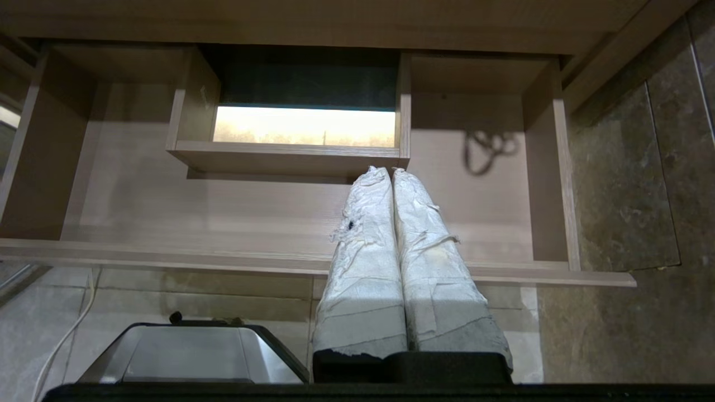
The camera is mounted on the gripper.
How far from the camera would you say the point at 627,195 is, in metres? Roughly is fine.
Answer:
Approx. 0.60 m
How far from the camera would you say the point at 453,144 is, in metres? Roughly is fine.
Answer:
Approx. 0.72 m
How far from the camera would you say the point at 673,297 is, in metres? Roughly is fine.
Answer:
Approx. 0.50 m
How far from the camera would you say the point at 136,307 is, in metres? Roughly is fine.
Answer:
Approx. 0.86 m
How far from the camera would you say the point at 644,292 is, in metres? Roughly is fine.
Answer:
Approx. 0.55 m
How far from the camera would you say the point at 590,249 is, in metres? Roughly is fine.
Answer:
Approx. 0.69 m
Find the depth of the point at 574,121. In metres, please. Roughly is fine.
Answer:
Approx. 0.74 m
